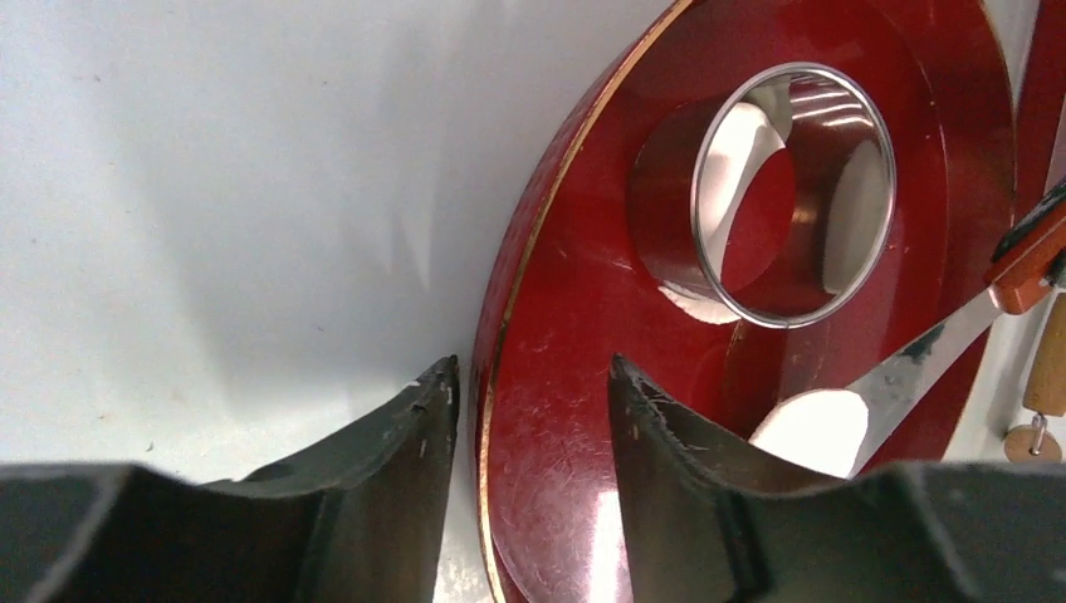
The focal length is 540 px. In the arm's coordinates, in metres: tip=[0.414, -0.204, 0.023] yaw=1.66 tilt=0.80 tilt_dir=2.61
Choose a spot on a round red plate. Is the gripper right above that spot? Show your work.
Round red plate: pixel (575, 308)
Spot straight below the gripper: (513, 360)
Gap right in the image ≈ 0.021 m
Gap up in the image ≈ 0.013 m
Image right, in the arm's axes = (cos(yaw), sin(yaw)) = (cos(1.66), sin(1.66)) = (-0.089, 0.996)
Image up, in the arm's axes = (-sin(yaw), cos(yaw)) = (-0.996, -0.089)
Move = gap right · image right + gap up · image up = 0.021 · (-0.089, 0.996) + 0.013 · (-0.996, -0.089) = (-0.015, 0.020) m
Goal = tip + move = (0.414, -0.204) + (-0.015, 0.020) = (0.399, -0.184) m
Distance to move = √((-0.015)² + 0.020²) = 0.025 m
Lined up (within 0.02 m)? 0.025 ≥ 0.02, so no
